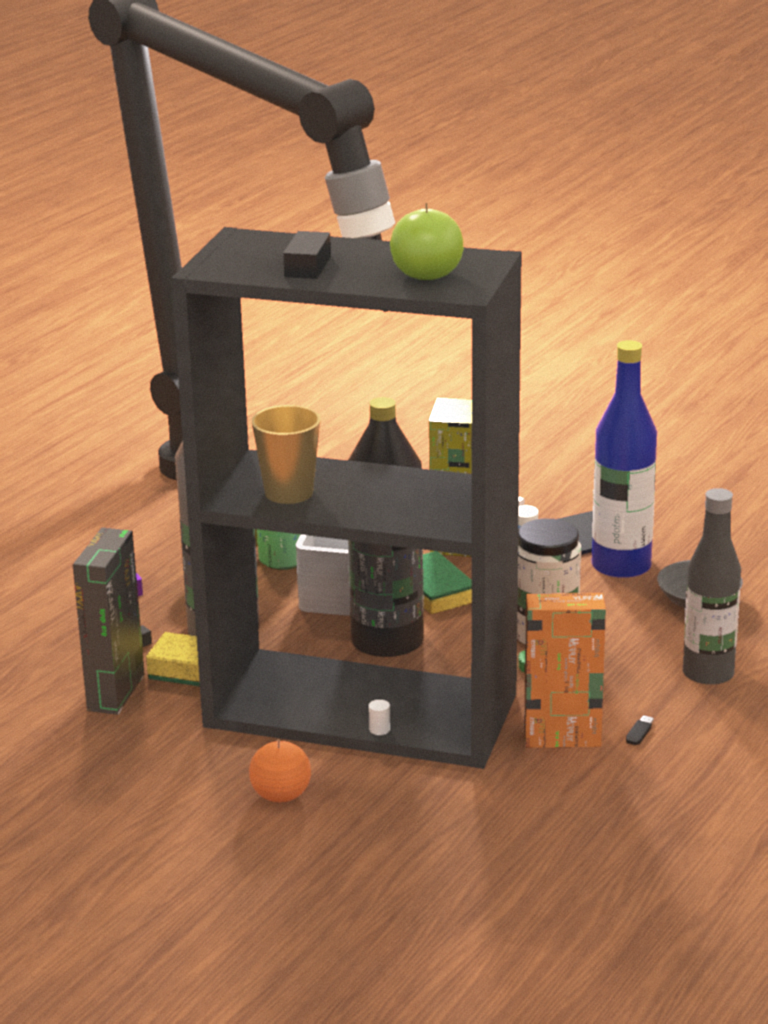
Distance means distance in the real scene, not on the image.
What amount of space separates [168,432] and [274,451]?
34.41 inches

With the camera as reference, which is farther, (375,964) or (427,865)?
(427,865)

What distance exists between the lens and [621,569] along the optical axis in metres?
2.659

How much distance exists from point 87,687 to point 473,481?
0.549 m

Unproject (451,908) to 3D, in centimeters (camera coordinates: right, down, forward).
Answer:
(6.6, 39.0, 208.1)

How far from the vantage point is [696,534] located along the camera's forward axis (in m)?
2.762

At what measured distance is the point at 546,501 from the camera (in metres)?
2.854

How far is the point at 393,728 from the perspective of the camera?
2.342 m

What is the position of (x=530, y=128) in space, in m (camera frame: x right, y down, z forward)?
(0.301, -0.787, 4.339)

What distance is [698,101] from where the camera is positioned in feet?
14.718

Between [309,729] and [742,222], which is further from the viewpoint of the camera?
[742,222]

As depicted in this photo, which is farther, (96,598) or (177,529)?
(177,529)

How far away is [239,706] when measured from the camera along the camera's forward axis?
7.833ft

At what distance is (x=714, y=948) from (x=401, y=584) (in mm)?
628

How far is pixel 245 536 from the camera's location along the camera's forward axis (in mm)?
2401

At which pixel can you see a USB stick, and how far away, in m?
[639, 731], 2.340 m

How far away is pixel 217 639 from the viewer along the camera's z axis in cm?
234.8

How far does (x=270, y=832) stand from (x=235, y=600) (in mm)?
307

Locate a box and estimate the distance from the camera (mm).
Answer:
(564,670), 2282 mm
